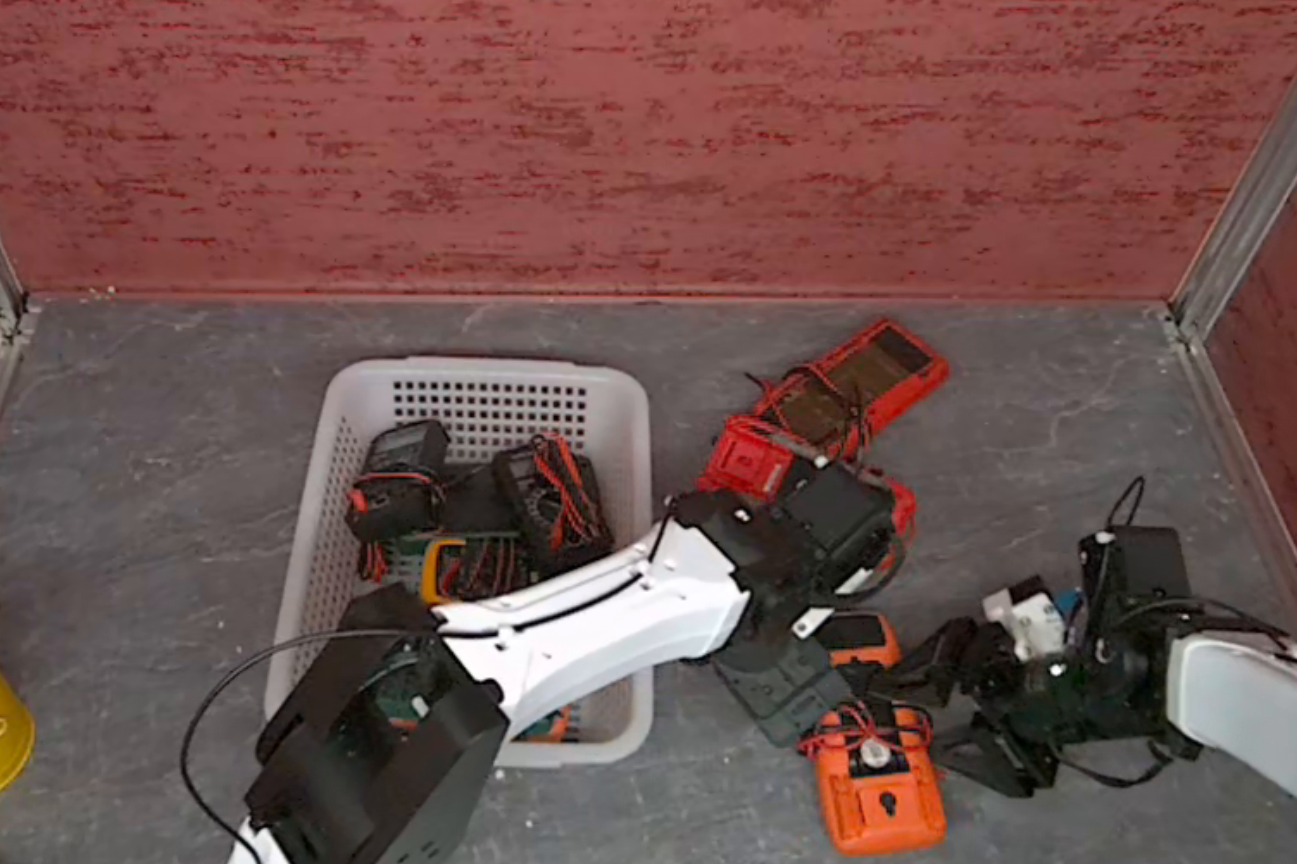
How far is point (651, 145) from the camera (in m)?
1.120
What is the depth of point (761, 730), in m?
0.859
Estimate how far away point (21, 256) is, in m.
1.236
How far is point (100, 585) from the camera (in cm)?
102.5
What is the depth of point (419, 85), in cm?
107.3
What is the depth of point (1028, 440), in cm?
113.4
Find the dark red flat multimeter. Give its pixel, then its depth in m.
(858, 385), 1.128 m
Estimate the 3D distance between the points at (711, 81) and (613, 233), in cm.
19.1
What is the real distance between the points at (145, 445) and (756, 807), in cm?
62.0
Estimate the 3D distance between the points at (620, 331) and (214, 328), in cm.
39.5
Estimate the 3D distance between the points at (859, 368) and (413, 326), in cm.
42.8
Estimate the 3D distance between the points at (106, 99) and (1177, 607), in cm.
92.6
